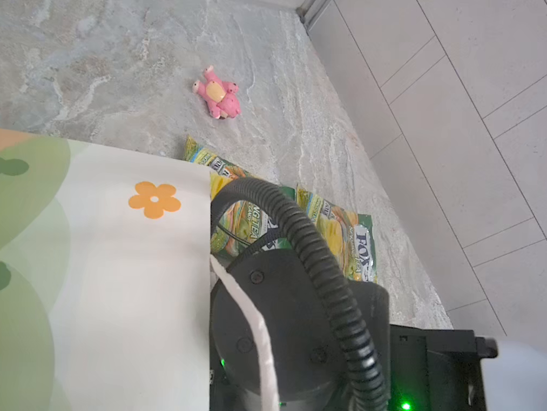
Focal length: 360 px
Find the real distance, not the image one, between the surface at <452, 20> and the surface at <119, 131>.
0.559 m

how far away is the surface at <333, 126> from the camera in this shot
0.674 m

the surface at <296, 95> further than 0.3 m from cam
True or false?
true

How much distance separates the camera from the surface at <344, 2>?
0.768 m

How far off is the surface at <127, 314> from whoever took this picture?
0.117 m

